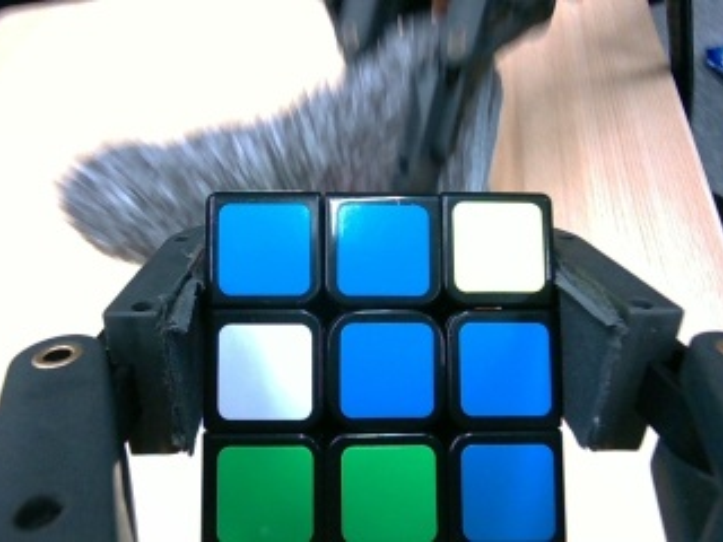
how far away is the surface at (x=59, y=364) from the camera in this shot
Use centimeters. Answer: The camera is 6.6 centimeters from the surface at (x=59, y=364).
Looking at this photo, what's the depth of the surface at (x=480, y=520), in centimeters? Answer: Close to 7.6 centimeters.
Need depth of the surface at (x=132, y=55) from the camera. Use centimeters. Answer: That's 40.2 centimeters.
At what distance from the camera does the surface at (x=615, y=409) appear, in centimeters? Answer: 7.5 centimeters or so.
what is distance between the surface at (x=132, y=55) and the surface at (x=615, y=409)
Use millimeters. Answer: They're about 449 millimeters apart.
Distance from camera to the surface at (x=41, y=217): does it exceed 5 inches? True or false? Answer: True
